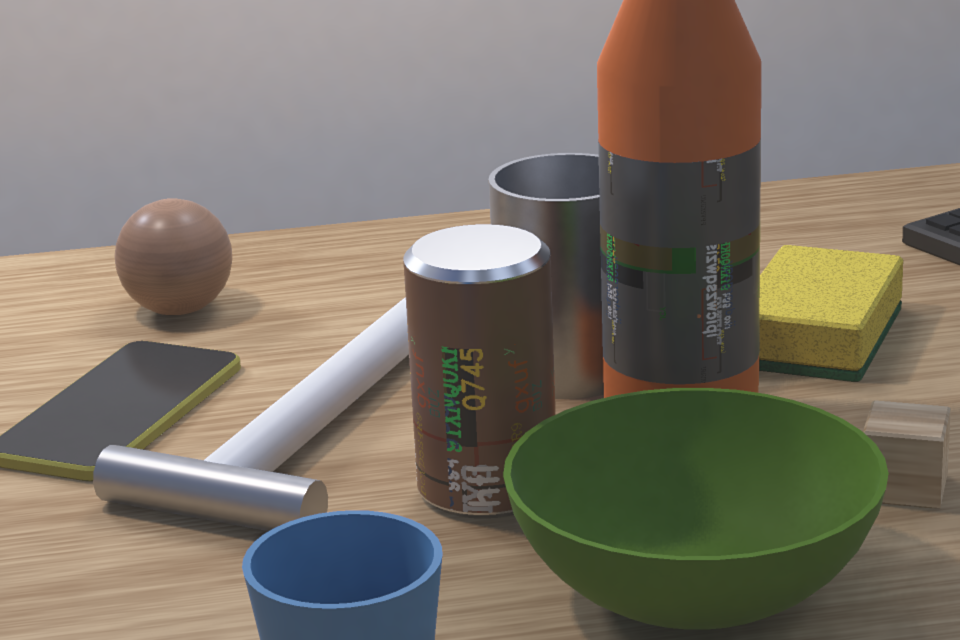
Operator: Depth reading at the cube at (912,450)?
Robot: Roughly 93.7 cm.
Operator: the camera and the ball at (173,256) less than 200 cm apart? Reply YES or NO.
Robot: YES.
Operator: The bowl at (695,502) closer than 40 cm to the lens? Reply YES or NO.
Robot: NO.
